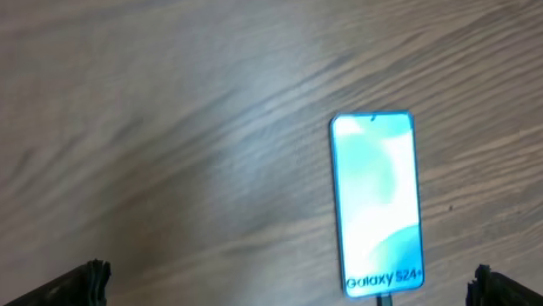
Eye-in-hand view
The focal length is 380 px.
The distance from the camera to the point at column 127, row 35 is 31 centimetres.
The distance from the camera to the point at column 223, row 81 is 32 centimetres.
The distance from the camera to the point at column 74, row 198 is 30 centimetres.
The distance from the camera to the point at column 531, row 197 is 36 centimetres.
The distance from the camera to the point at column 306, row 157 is 33 centimetres.
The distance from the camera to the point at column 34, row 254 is 30 centimetres.
